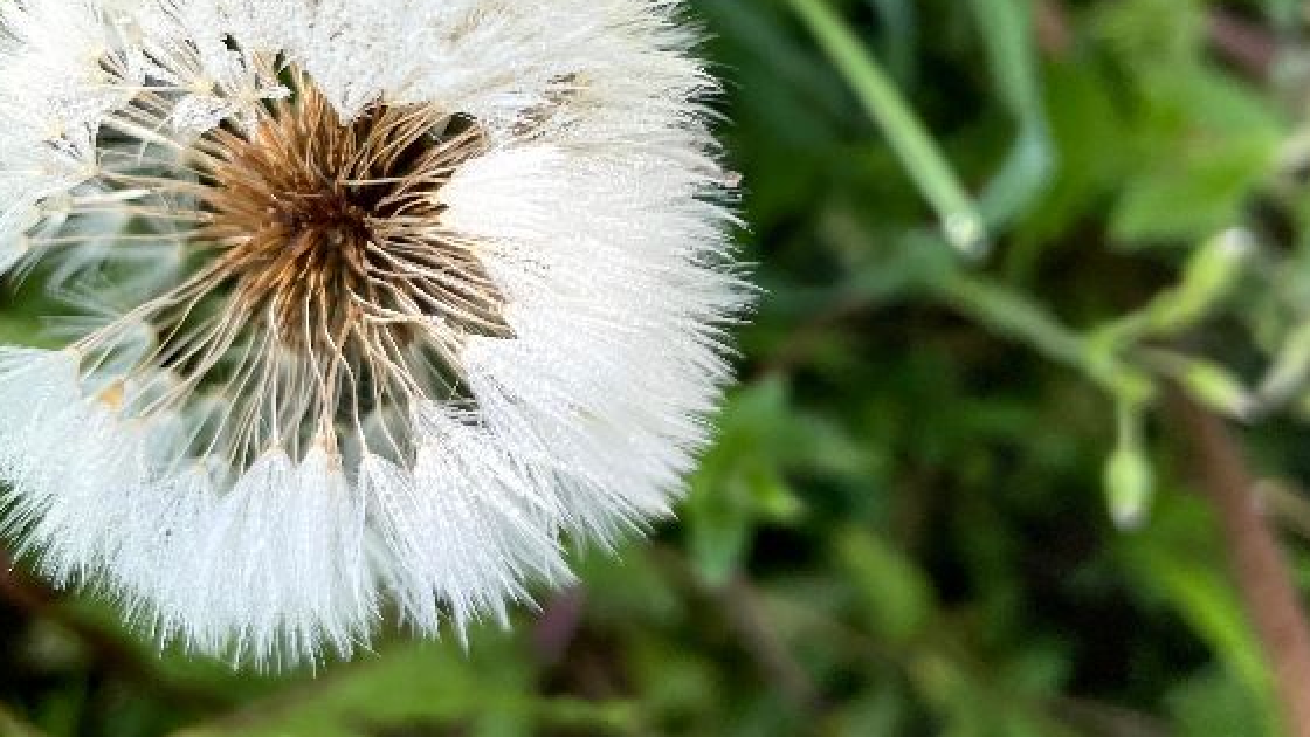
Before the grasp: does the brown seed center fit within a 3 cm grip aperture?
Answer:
yes
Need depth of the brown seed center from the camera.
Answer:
approximately 12.7 cm
